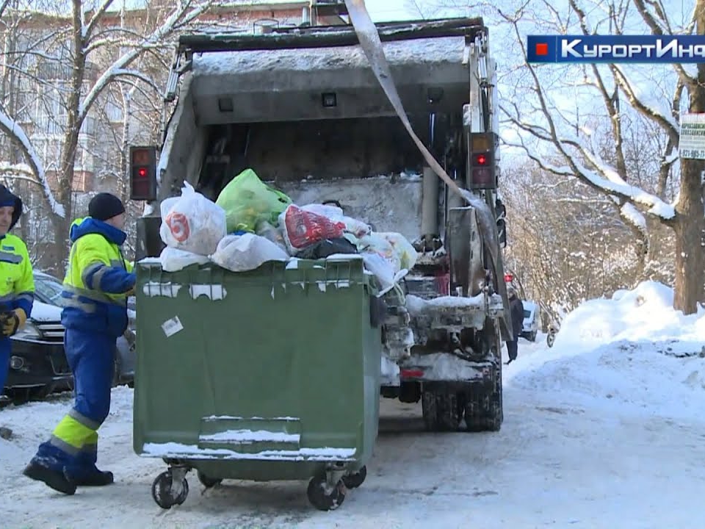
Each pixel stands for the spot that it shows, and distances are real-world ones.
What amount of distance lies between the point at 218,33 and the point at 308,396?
11.5 ft

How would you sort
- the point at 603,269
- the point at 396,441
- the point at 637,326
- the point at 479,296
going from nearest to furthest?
the point at 479,296 → the point at 396,441 → the point at 637,326 → the point at 603,269

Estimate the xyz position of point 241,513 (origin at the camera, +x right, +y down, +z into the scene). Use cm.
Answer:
(-51, 115, 426)

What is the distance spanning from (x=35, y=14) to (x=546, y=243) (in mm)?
20445

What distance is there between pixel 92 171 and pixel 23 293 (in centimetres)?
2685

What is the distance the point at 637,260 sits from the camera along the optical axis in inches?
1021

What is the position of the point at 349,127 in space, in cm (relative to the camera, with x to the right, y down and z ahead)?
(-2, -105, 712)

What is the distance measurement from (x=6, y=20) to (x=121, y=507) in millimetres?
15188

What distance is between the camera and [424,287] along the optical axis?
18.9 ft

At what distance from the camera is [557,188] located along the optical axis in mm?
32586

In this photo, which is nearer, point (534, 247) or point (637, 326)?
point (637, 326)

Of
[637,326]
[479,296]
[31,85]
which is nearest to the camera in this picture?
[479,296]

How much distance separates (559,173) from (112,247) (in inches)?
635

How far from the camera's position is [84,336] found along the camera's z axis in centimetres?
477

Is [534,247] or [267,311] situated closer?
[267,311]

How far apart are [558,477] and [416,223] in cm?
208

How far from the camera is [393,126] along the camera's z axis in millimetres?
7057

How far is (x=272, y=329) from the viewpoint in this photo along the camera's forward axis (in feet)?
13.5

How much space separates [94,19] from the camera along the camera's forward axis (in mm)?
16196

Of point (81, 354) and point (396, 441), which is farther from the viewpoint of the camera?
point (396, 441)

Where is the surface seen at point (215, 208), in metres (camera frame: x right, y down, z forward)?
(-0.62, -0.26, 4.19)

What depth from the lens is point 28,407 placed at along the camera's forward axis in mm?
7378

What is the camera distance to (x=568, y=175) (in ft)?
65.2
